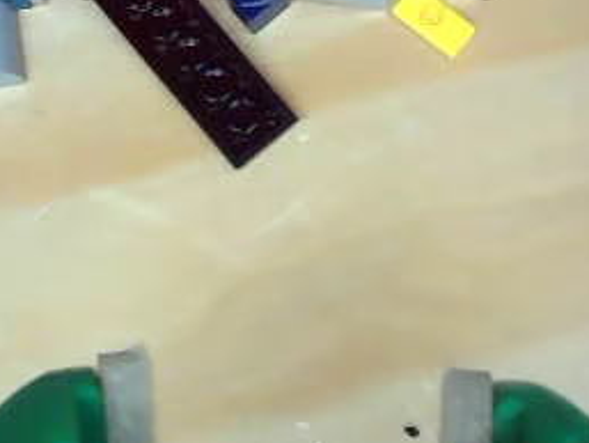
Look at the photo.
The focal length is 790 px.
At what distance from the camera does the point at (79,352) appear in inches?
7.6 inches
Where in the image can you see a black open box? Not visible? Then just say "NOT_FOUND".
NOT_FOUND
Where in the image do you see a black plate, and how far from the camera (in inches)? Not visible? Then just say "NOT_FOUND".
(168,26), 7.8 inches
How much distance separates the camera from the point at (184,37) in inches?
7.7 inches
